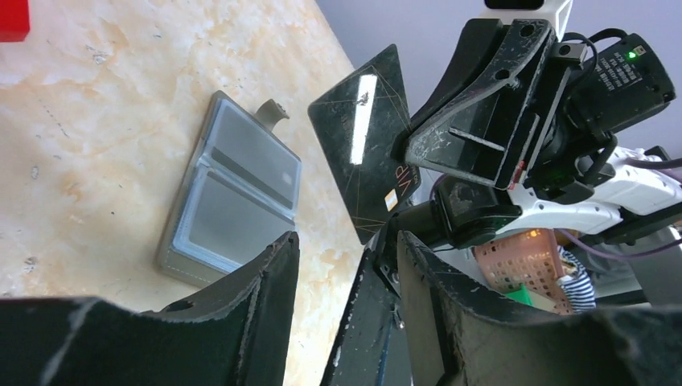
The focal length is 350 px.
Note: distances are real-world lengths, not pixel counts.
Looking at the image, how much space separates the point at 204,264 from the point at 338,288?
0.154 m

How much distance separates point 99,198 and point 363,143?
0.140m

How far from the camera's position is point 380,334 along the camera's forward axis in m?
0.357

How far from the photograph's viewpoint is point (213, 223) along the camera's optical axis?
8.66 inches

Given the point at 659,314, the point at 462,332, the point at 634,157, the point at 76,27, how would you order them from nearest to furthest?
the point at 659,314 < the point at 462,332 < the point at 76,27 < the point at 634,157

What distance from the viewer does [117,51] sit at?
0.722 ft

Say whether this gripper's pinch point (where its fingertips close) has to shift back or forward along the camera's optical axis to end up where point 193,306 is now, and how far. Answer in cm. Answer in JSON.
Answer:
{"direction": "back", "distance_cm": 8.0}

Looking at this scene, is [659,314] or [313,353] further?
[313,353]

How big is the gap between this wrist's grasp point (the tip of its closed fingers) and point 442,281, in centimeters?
6.5

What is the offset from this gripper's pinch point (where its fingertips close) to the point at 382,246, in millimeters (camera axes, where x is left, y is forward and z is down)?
(-43, 271, 45)

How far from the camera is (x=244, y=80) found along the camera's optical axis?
32.6 cm

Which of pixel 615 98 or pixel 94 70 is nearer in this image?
pixel 94 70

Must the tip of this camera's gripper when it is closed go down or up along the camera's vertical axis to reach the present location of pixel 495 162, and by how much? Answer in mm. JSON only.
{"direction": "up", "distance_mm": 38}

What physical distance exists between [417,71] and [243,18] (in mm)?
389

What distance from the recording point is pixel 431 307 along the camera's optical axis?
0.085m

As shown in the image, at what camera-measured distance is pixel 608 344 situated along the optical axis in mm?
33

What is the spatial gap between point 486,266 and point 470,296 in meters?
0.824

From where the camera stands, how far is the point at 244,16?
36.8cm

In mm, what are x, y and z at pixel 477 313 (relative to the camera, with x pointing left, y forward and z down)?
(-24, 63, 22)

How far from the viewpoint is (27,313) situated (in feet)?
0.106

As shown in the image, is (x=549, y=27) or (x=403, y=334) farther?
(x=403, y=334)

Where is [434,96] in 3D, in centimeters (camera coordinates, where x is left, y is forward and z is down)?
(-5.1, 20.3, -5.7)

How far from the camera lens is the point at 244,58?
0.338 meters

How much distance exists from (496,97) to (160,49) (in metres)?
0.237

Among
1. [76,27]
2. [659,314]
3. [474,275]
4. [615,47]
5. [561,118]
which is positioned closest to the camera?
[659,314]

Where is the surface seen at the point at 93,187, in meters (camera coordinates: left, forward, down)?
(0.131, 0.178, -0.003)

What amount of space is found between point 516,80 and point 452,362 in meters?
0.187
